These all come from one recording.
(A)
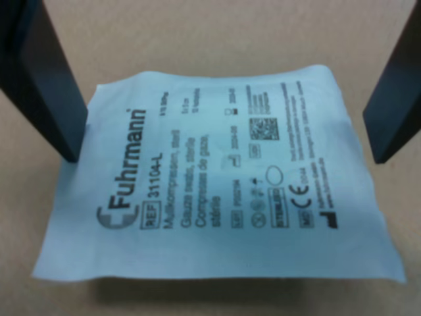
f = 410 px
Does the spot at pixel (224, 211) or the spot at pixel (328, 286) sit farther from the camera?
The spot at pixel (328, 286)
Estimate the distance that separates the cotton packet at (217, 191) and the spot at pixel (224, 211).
Roughly 0.6 centimetres
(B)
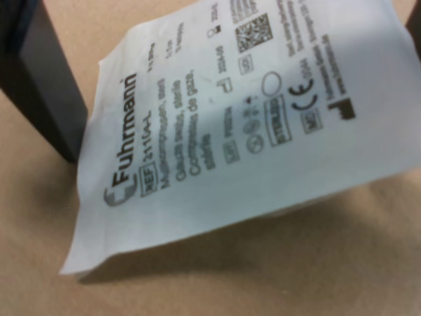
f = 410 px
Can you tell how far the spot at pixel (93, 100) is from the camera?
Roughly 12.9 centimetres
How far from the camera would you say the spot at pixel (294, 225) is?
Roughly 11.7 centimetres
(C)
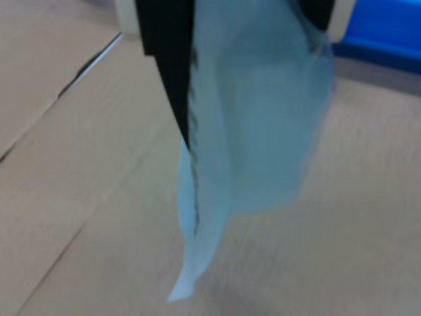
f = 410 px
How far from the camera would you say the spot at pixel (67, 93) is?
Roughly 28.4 centimetres
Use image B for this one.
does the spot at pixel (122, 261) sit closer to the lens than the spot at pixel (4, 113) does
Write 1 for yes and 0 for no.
1
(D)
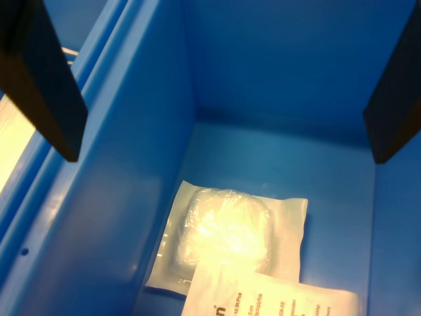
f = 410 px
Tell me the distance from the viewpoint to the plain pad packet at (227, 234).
Roughly 24.2 centimetres
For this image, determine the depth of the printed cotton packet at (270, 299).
Roughly 22.7 centimetres
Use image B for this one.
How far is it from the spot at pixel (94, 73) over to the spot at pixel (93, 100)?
Roughly 1.5 centimetres
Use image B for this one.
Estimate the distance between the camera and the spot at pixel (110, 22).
Roughly 15.3 centimetres
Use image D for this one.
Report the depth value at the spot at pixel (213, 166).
Roughly 29.7 centimetres
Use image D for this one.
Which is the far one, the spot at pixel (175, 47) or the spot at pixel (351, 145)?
The spot at pixel (351, 145)
